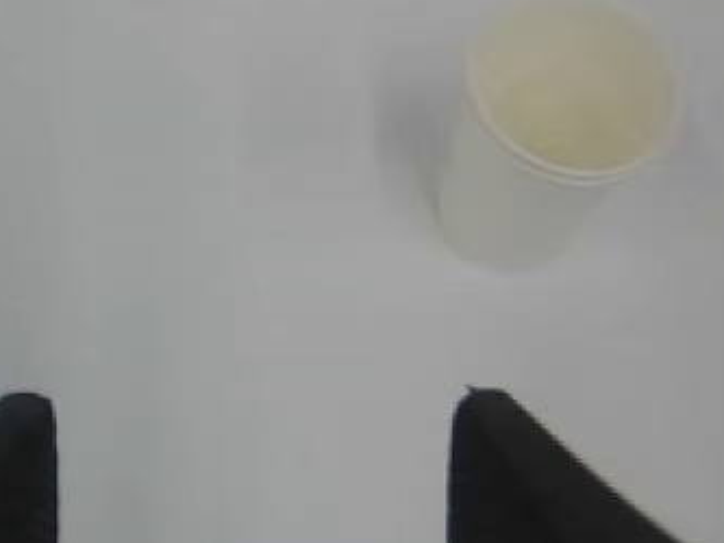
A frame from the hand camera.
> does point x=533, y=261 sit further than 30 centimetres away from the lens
yes
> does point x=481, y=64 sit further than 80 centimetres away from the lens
no
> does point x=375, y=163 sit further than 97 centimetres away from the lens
no
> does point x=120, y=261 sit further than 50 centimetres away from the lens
no
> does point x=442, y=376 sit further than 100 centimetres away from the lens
no
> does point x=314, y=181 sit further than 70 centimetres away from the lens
no
